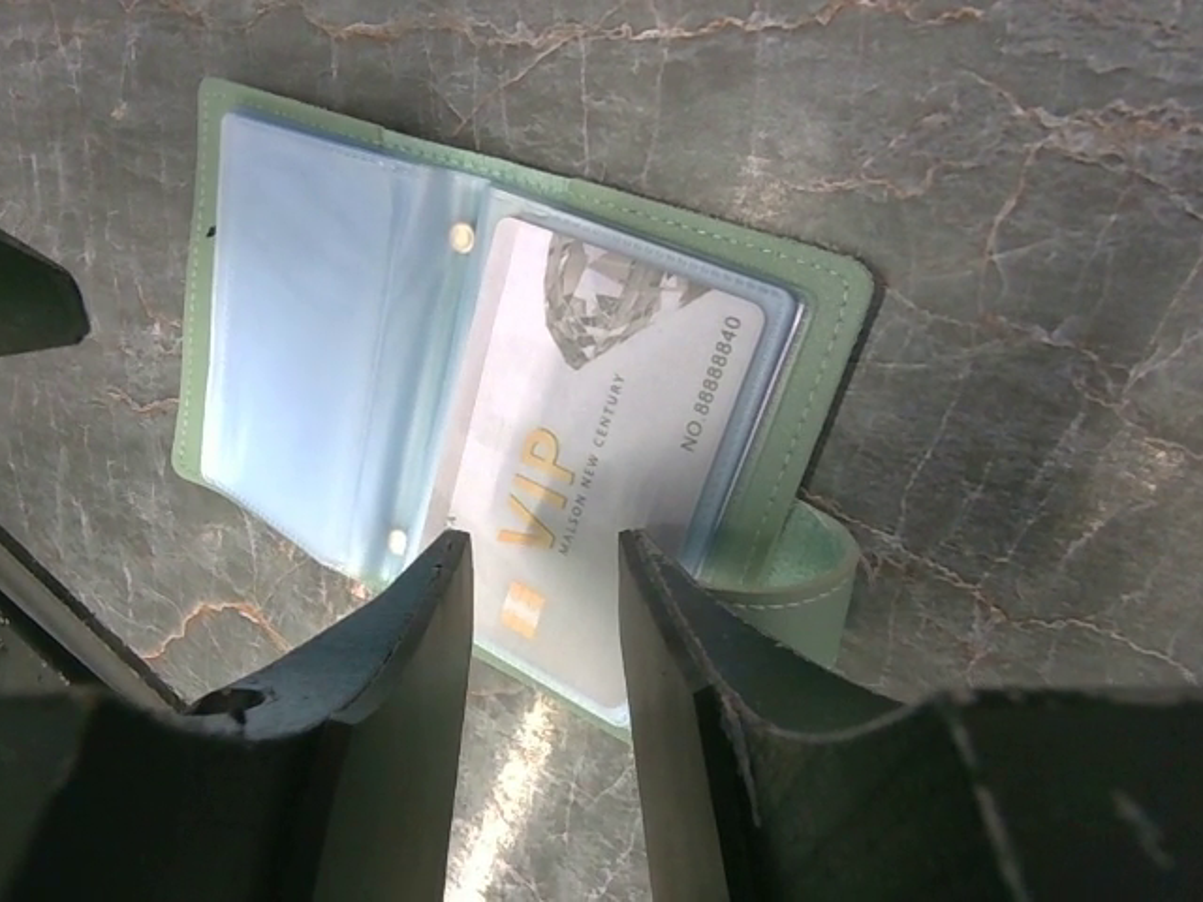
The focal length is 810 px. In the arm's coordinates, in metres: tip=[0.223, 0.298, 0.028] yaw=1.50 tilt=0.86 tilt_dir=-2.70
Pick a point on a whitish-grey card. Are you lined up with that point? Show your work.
Whitish-grey card: at (606, 425)
Spot straight below the gripper: (576, 532)
Gap right in the picture ≈ 0.006 m
Gap up in the picture ≈ 0.022 m
Picture right, in the arm's axes = (cos(yaw), sin(yaw)) = (cos(1.50), sin(1.50)) = (0.071, 0.997)
Picture up, in the arm's axes = (-sin(yaw), cos(yaw)) = (-0.997, 0.071)
Move = gap right × picture right + gap up × picture up = 0.006 × (0.071, 0.997) + 0.022 × (-0.997, 0.071) = (-0.022, 0.008) m
New position = tip + move = (0.223, 0.298) + (-0.022, 0.008) = (0.201, 0.306) m
Distance to move = √((-0.022)² + 0.008²) = 0.023 m
Lined up (within 0.02 m)? 0.023 ≥ 0.02, so no
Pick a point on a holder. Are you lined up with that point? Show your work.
Holder: at (213, 284)
Spot straight below the gripper: (576, 532)
Gap right in the picture ≈ -0.102 m
Gap up in the picture ≈ 0.050 m
Picture right, in the arm's axes = (cos(yaw), sin(yaw)) = (cos(1.50), sin(1.50)) = (0.071, 0.997)
Picture up, in the arm's axes = (-sin(yaw), cos(yaw)) = (-0.997, 0.071)
Move = gap right × picture right + gap up × picture up = -0.102 × (0.071, 0.997) + 0.050 × (-0.997, 0.071) = (-0.057, -0.098) m
New position = tip + move = (0.223, 0.298) + (-0.057, -0.098) = (0.166, 0.200) m
Distance to move = √((-0.057)² + (-0.098)²) = 0.113 m
Lined up (within 0.02 m)? 0.113 ≥ 0.02, so no
